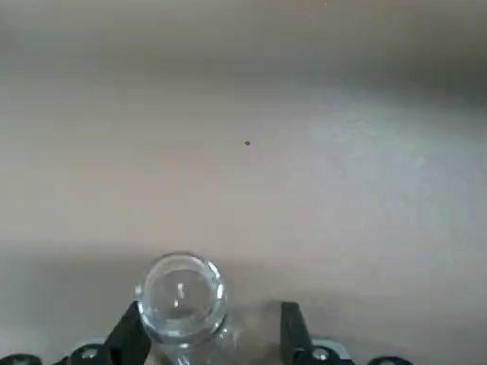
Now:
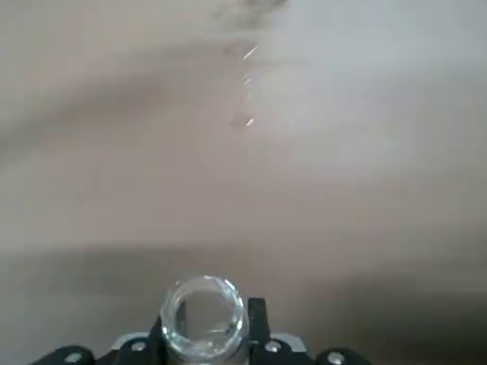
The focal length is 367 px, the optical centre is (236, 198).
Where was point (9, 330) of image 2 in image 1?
[112, 29]
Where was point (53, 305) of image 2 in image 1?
[150, 20]
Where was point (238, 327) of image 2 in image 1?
moved
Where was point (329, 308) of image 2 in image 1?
[397, 45]
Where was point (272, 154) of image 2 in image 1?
out of view
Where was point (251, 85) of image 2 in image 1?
out of view
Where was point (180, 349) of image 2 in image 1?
moved
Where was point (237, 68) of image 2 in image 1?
out of view
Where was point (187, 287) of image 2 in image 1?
moved
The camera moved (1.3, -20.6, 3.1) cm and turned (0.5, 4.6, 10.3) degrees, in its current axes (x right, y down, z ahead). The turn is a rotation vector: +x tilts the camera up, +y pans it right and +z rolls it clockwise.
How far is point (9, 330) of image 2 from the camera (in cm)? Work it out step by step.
Same point in image 1: (112, 29)
Lens distortion: small
Without the rotation = (112, 29) rotated by (-0.5, -4.6, -10.3) degrees = (50, 55)
Parallax in y = 55 - 330 = -275 px
Pixels from centre = 55 - 198 = -143 px
Depth = (focal length · move down - pixels from centre · move ahead) / parallax = (367 · (-20.6) - (-143) · 3.1) / (-275) = (-7560.2 - (-443.3)) / (-275) = -7116.9 / (-275) = 25.9 cm
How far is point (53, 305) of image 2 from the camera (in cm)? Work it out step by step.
Same point in image 1: (150, 20)
Lens distortion: small
Without the rotation = (150, 20) rotated by (-0.5, -4.6, -10.3) degrees = (88, 41)
Parallax in y = 41 - 305 = -264 px
Pixels from centre = 41 - 198 = -157 px
Depth = (focal length · move down - pixels from centre · move ahead) / parallax = (367 · (-20.6) - (-157) · 3.1) / (-264) = (-7560.2 - (-486.7)) / (-264) = -7073.5 / (-264) = 26.8 cm
